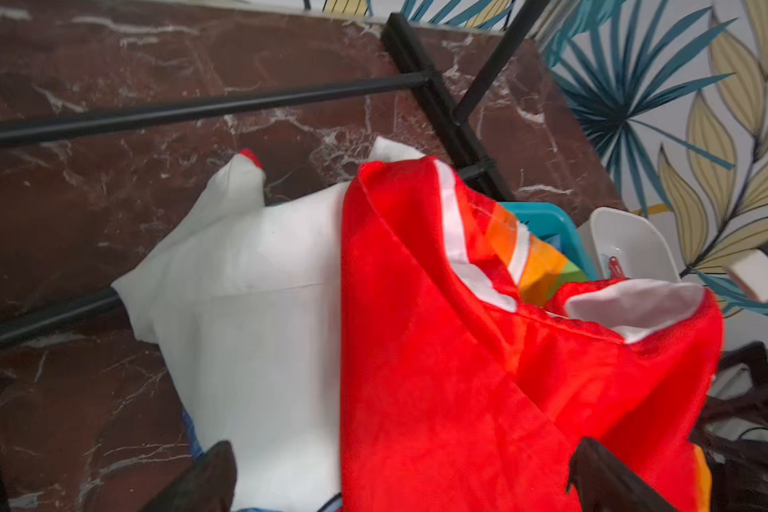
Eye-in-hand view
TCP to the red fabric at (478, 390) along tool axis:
2.8 inches.
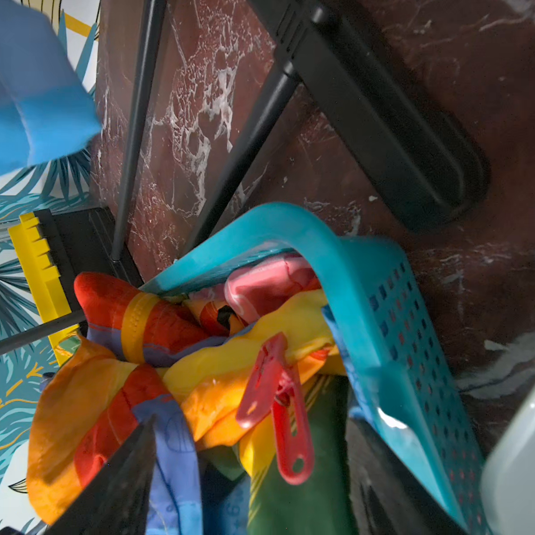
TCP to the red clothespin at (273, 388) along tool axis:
1.0 inches.
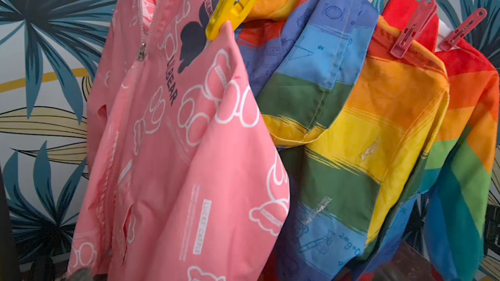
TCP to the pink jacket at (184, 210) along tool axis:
3.5 inches.
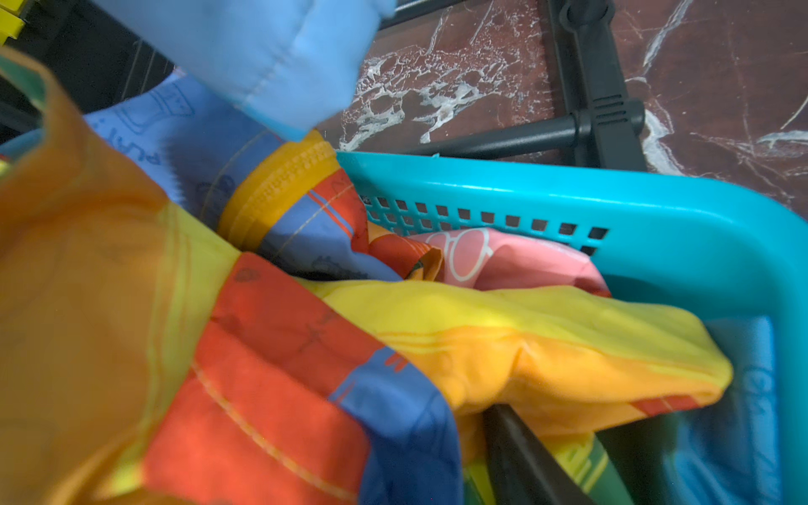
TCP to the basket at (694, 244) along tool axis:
0.9 inches.
